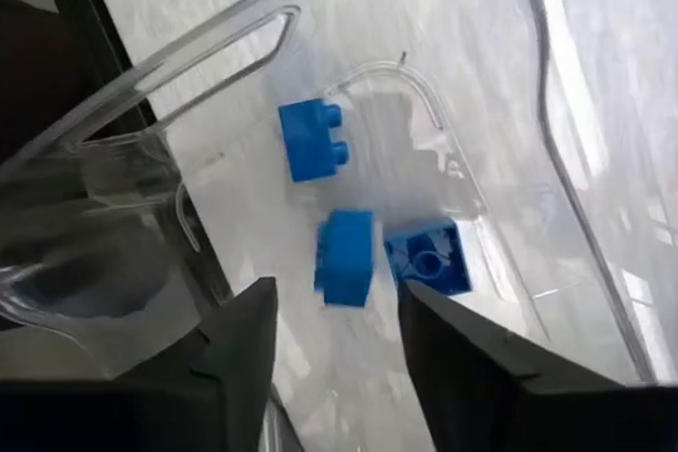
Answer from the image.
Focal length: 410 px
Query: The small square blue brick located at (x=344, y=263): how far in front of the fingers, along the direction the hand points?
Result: About 6 centimeters along the axis.
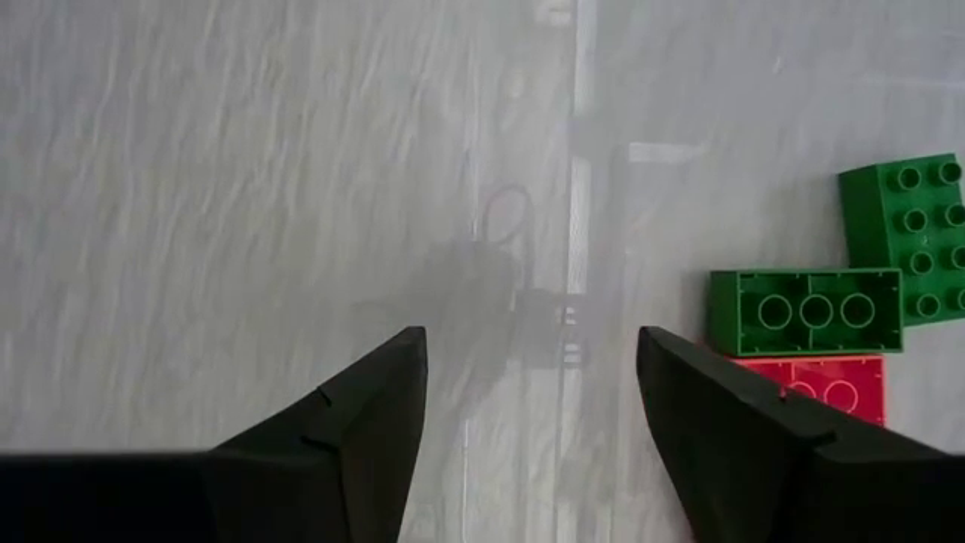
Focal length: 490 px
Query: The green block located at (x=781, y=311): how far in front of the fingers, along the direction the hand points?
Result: About 7 centimeters along the axis.
